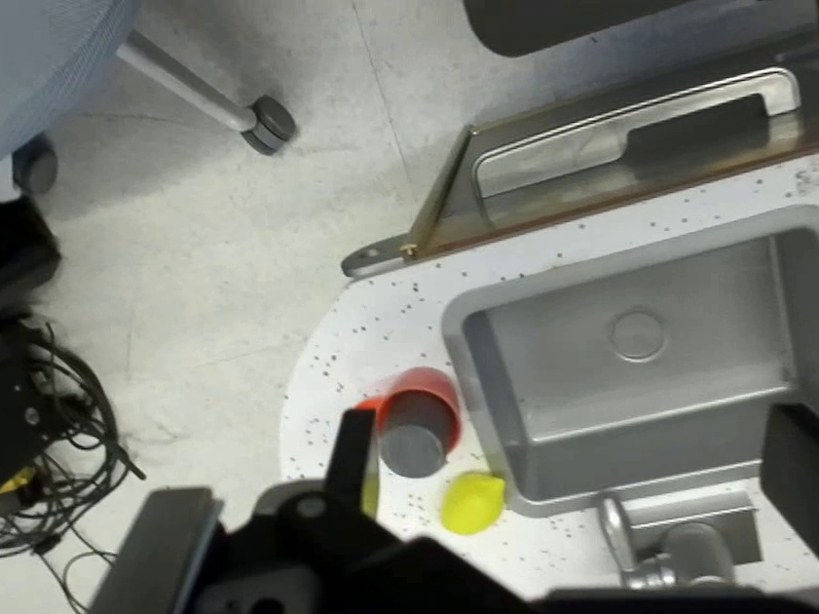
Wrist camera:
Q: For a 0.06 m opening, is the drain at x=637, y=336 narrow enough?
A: Yes.
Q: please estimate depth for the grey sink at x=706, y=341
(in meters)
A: 0.523
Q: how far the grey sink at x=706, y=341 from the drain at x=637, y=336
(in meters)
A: 0.049
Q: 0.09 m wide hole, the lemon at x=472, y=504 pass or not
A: Yes.
